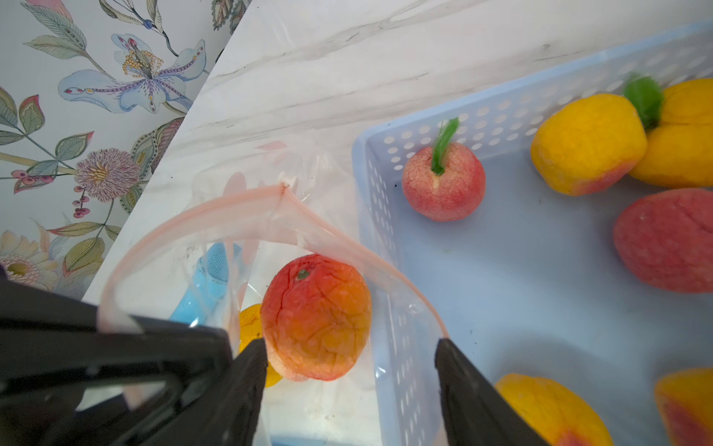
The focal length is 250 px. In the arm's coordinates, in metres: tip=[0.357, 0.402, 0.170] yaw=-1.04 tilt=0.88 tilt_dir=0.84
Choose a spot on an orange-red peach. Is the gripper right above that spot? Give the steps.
Orange-red peach: at (316, 316)
Where the gripper would land: (387, 341)
Error right in the image ~ -0.025 m
Error up in the image ~ 0.013 m
Image right, in the arm's axes = (cos(yaw), sin(yaw)) = (cos(-1.04), sin(-1.04)) = (0.506, -0.862)
Image up, in the arm's axes = (-sin(yaw), cos(yaw)) = (0.862, 0.506)
Move = error right * image right + error up * image up = -0.025 * (0.506, -0.862) + 0.013 * (0.862, 0.506) = (-0.001, 0.028) m
Target = tip + move = (0.357, 0.402) + (-0.001, 0.028) = (0.356, 0.430) m
Length of the move = sqrt((-0.001)**2 + 0.028**2) = 0.028 m
Lined up (within 0.02 m)? 0.028 >= 0.02, so no
